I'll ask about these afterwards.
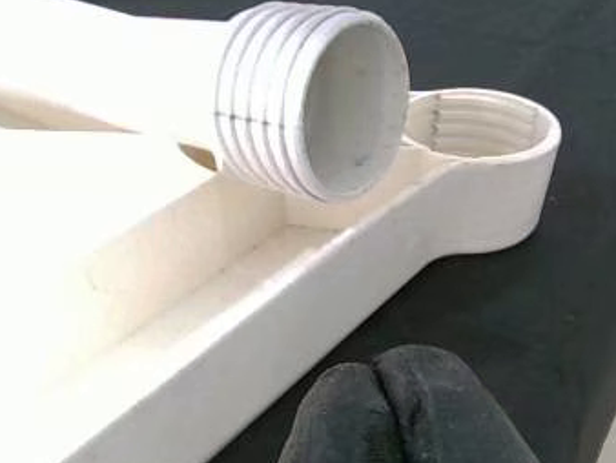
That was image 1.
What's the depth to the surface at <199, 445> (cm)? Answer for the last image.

19.2

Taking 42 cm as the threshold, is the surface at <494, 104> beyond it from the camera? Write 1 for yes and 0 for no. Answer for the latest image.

0

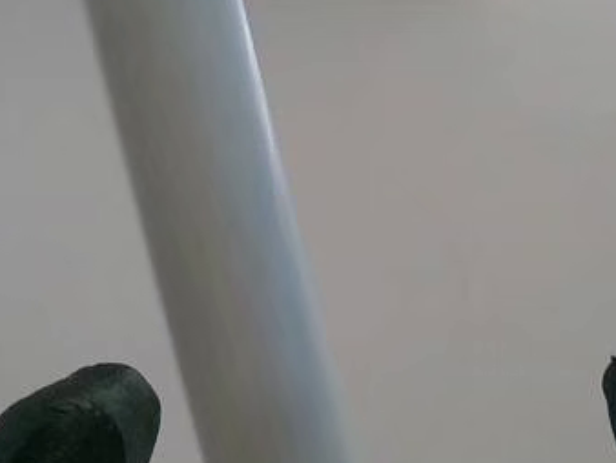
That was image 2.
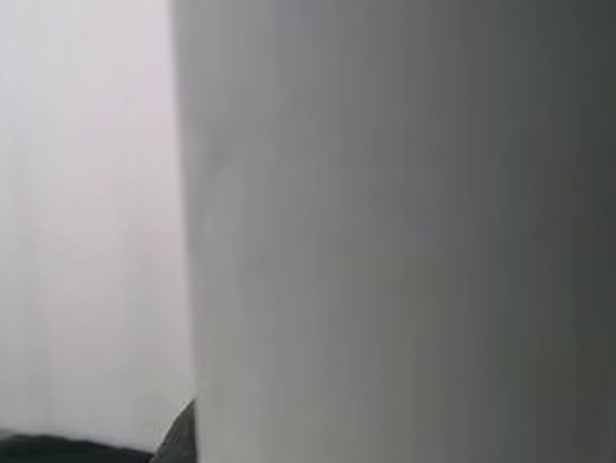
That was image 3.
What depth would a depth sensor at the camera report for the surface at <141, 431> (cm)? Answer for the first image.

17.2

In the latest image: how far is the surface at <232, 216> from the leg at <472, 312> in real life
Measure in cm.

2.1

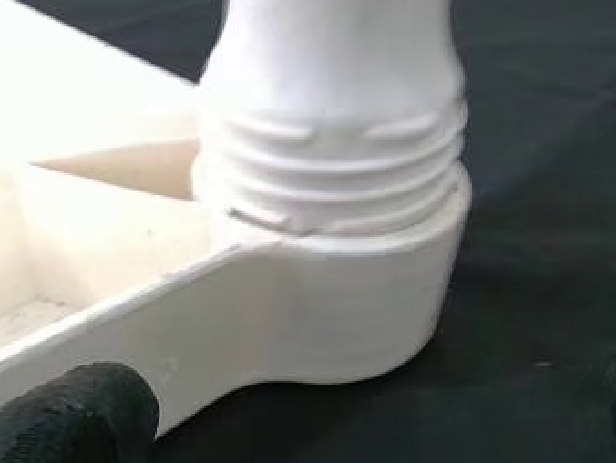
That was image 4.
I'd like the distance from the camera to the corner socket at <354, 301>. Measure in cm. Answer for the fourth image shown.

17.3

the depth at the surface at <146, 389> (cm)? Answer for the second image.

9.8

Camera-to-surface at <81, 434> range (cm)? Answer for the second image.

7.5

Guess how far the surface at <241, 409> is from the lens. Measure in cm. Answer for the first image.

20.2

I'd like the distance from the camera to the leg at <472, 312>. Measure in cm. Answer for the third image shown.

5.4

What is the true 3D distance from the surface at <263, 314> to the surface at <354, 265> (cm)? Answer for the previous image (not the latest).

1.0

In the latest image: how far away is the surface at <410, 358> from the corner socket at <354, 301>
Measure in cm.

3.0

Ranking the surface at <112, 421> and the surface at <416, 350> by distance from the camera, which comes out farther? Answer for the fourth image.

surface at <416, 350>

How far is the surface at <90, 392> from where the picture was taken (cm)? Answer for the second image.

8.4

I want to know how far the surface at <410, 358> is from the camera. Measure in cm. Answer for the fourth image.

19.1

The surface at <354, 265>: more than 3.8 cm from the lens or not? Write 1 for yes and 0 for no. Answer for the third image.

1

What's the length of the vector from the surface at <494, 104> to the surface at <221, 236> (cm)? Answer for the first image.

12.3

